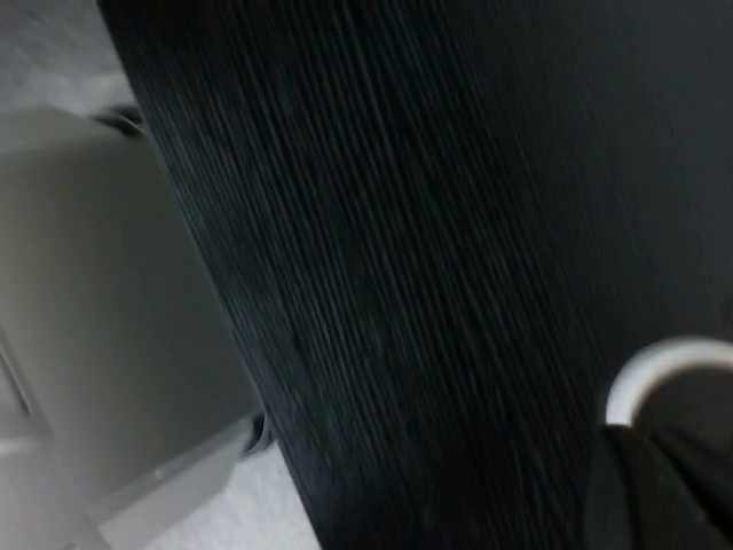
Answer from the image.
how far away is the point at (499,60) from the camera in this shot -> About 380 mm
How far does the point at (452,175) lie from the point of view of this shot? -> About 389 mm
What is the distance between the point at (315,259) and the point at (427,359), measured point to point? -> About 87 mm
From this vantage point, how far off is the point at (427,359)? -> About 400 mm
